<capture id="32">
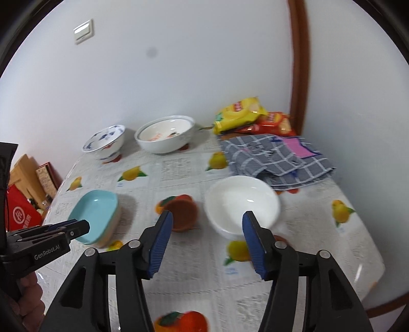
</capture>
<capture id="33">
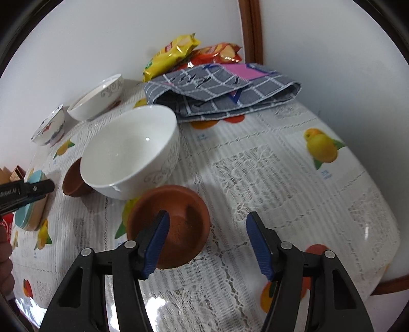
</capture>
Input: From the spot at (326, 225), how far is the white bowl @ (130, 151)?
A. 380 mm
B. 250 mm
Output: B. 250 mm
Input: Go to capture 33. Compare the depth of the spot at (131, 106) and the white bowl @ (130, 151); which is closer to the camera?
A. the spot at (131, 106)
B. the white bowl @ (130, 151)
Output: B. the white bowl @ (130, 151)
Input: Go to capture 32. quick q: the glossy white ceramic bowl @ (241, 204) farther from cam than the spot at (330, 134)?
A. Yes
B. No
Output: B. No
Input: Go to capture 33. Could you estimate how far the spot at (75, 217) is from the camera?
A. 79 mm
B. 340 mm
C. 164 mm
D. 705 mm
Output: C. 164 mm
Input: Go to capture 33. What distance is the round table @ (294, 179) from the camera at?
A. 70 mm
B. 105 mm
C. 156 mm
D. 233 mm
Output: C. 156 mm
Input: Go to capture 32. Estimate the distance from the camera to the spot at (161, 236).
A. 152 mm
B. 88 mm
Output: B. 88 mm
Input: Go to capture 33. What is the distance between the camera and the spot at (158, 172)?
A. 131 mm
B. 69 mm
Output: A. 131 mm
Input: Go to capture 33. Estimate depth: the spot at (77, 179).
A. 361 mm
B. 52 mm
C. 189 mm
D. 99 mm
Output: C. 189 mm
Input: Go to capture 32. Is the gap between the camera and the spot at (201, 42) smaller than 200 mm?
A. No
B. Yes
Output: A. No
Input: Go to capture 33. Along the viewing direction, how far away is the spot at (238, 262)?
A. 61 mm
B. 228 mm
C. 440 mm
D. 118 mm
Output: D. 118 mm
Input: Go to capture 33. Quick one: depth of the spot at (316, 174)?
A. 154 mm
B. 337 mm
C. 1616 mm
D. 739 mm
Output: A. 154 mm
